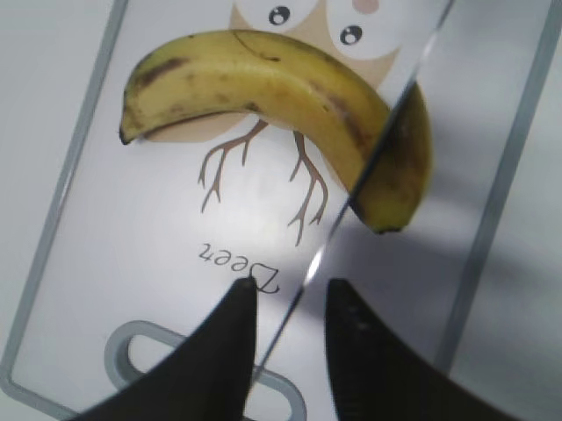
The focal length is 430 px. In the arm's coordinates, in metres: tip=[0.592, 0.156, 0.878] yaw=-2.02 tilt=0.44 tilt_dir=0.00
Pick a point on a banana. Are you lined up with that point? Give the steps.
Banana: pixel (270, 74)
Where the gripper would land: (326, 270)
Gap right in the image ≈ -0.020 m
Gap up in the image ≈ 0.087 m
Image right, in the arm's axes = (cos(yaw), sin(yaw)) = (cos(-2.02), sin(-2.02)) = (-0.434, -0.901)
Image up, in the arm's axes = (-sin(yaw), cos(yaw)) = (0.901, -0.434)
Move = gap right * image right + gap up * image up = -0.020 * (-0.434, -0.901) + 0.087 * (0.901, -0.434) = (0.087, -0.020) m
Goal = tip + move = (0.592, 0.156) + (0.087, -0.020) = (0.679, 0.136) m
Distance to move = sqrt(0.087^2 + (-0.020)^2) = 0.089 m
Lined up (within 0.02 m)? 0.089 >= 0.02, so no
